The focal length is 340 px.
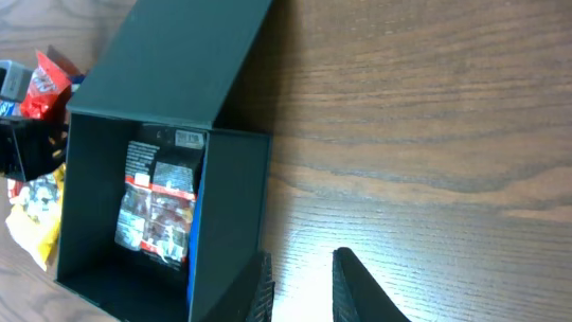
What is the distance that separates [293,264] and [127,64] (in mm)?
250

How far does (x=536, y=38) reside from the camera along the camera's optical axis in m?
0.21

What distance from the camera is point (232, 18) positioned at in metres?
0.30

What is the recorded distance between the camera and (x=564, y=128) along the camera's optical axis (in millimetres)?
207

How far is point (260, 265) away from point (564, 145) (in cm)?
22.2

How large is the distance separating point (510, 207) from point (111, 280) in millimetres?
385

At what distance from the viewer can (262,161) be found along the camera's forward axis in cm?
31.5

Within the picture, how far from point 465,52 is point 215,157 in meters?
0.20

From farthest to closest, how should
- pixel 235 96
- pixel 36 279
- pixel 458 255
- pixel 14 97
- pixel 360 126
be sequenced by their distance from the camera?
pixel 36 279 > pixel 14 97 > pixel 235 96 > pixel 360 126 > pixel 458 255

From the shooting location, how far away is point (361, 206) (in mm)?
276

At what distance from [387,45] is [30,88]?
49.8 centimetres

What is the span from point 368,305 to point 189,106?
237mm

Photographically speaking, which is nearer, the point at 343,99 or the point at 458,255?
the point at 458,255

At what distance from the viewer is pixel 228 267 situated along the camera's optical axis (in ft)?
0.96

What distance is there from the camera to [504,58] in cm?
22.3

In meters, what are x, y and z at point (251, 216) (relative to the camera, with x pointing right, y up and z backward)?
(-0.031, -0.050, -0.312)

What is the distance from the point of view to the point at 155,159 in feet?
1.26

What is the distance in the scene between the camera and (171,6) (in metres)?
0.35

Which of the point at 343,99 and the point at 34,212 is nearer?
the point at 343,99

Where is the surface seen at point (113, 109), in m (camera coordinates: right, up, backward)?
(-0.156, 0.047, -0.314)

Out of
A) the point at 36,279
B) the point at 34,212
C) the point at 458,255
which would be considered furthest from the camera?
the point at 36,279

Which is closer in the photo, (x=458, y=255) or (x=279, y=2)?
(x=458, y=255)

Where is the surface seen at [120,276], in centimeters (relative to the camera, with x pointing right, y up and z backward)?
(-18.2, -12.7, -38.7)
